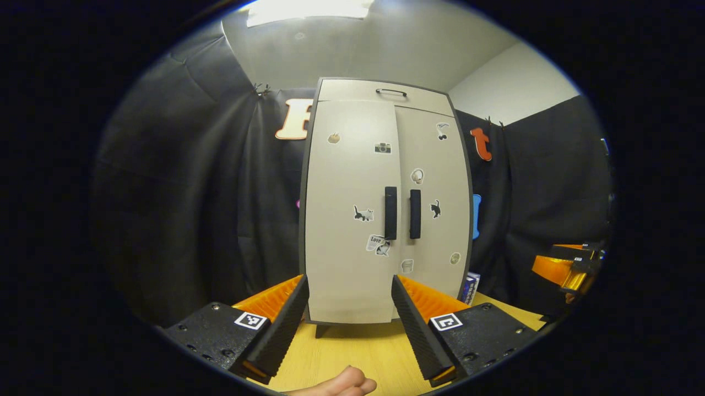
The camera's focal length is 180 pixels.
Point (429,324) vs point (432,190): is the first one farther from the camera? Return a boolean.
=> false
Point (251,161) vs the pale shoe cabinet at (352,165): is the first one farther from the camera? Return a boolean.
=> true
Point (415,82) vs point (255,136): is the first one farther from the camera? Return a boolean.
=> true
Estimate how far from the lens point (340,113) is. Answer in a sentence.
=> The depth is 443 mm.
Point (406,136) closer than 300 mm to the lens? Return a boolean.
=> false
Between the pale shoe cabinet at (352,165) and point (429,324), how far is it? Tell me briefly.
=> ~397 mm
